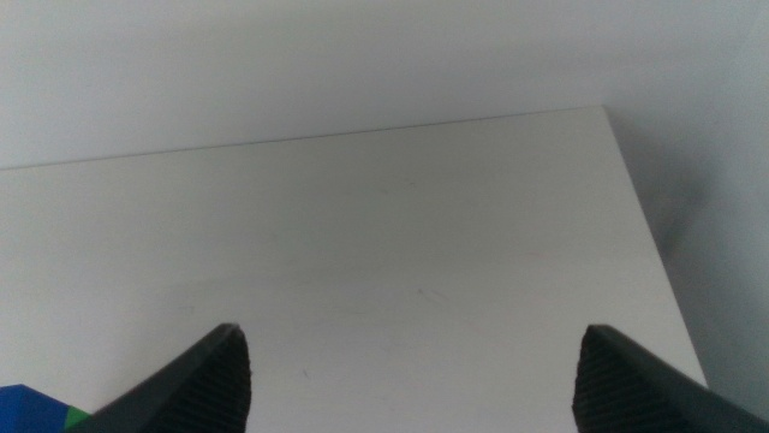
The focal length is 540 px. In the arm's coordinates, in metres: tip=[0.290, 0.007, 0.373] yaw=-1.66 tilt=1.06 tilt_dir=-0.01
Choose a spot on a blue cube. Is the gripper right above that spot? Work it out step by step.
Blue cube: pixel (25, 408)
Spot straight below the gripper: below the image
Offset right in the image ≈ -0.280 m
Offset up in the image ≈ 0.084 m
Image right, in the arm's axes = (cos(yaw), sin(yaw)) = (cos(-1.66), sin(-1.66)) = (-0.089, -0.996)
Image up, in the arm's axes = (-sin(yaw), cos(yaw)) = (0.996, -0.089)
Move = offset right × image right + offset up × image up = -0.280 × (-0.089, -0.996) + 0.084 × (0.996, -0.089) = (0.109, 0.271) m
New position = tip + move = (0.290, 0.007) + (0.109, 0.271) = (0.399, 0.278) m
Length of the move = √(0.109² + 0.271²) = 0.292 m
Lined up (within 0.02 m)? 0.292 ≥ 0.02, so no
